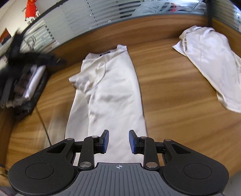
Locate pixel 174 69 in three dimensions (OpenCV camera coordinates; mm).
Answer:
(173, -112, 316)

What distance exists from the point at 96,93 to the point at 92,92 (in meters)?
0.02

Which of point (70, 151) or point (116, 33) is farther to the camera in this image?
point (116, 33)

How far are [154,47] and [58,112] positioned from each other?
0.46 metres

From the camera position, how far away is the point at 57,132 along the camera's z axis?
30.4cm

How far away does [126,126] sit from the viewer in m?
0.25

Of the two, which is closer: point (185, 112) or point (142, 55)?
point (185, 112)

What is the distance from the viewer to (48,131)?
0.32 metres

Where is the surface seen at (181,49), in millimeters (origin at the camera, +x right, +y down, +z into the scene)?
(242, -216, 356)

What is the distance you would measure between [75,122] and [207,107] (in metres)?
0.36

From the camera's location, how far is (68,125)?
30.3 centimetres

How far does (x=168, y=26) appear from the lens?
0.41 m

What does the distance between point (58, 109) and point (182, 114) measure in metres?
0.39

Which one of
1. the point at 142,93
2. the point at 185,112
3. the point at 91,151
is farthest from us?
the point at 142,93

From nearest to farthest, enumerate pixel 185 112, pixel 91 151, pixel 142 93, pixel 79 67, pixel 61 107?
pixel 91 151
pixel 185 112
pixel 142 93
pixel 61 107
pixel 79 67

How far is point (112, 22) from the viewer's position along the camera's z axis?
15.80 inches

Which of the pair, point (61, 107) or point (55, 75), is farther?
point (55, 75)

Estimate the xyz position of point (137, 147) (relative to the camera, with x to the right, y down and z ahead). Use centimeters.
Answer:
(1.5, 3.6, 8.9)

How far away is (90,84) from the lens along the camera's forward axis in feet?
1.24

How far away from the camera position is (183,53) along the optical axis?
1.128ft

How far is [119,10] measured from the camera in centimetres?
35.7

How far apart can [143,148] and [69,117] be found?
0.29m

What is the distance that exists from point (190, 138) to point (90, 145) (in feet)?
0.69
